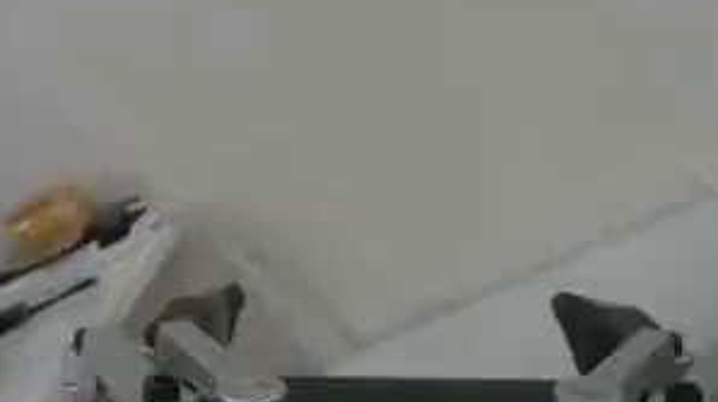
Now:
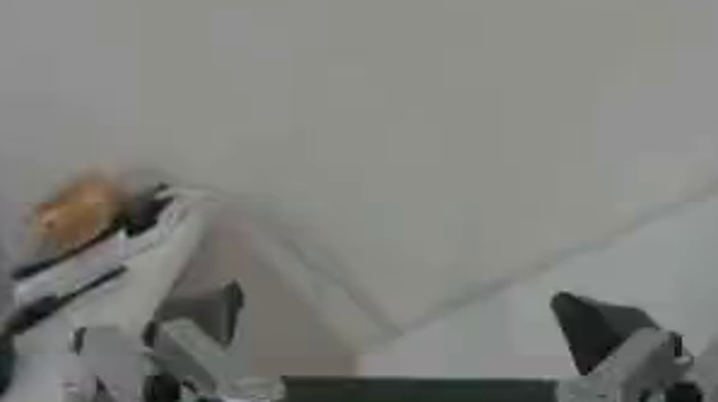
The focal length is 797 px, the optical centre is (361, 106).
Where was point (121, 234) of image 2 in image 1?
[93, 245]
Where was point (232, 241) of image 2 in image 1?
[200, 255]
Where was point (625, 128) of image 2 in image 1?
[586, 151]
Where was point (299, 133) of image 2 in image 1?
[271, 149]
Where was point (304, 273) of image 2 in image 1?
[273, 285]
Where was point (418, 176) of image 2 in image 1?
[385, 193]
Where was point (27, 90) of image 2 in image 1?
[4, 100]
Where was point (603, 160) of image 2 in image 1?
[565, 181]
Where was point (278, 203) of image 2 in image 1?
[248, 216]
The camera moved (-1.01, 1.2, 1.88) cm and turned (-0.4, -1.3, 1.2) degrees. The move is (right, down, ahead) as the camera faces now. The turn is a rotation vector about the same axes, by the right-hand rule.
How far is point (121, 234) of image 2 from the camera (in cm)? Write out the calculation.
In image 1: (93, 245)
Lens distortion: small
With the camera's turn undone = (93, 245) rotated by (0.4, 1.3, -1.2) degrees = (116, 244)
Shift in y = 244 − 234 = 10 px
Pixels from centre = 244 − 106 = 138 px
Depth = (focal length × move down − pixels from centre × move ahead) ÷ shift = (797 × 1.2 − 138 × 1.88) ÷ 10 = (956.4 − 259.44) ÷ 10 = 696.96 ÷ 10 = 69.7 cm
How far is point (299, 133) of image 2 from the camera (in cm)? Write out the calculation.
In image 1: (271, 149)
Lens distortion: small
With the camera's turn undone = (271, 149) rotated by (0.4, 1.3, -1.2) degrees = (290, 145)
Shift in y = 145 − 133 = 12 px
Pixels from centre = 145 − 106 = 39 px
Depth = (focal length × move down − pixels from centre × move ahead) ÷ shift = (797 × 1.2 − 39 × 1.88) ÷ 12 = (956.4 − 73.32) ÷ 12 = 883.08 ÷ 12 = 73.6 cm
